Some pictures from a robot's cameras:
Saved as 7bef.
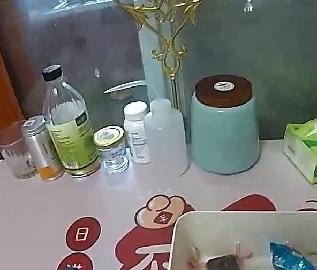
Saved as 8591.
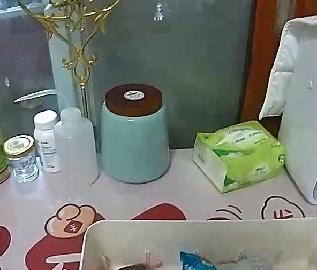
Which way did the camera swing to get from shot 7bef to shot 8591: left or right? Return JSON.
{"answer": "right"}
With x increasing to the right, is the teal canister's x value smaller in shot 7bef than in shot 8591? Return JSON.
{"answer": "no"}
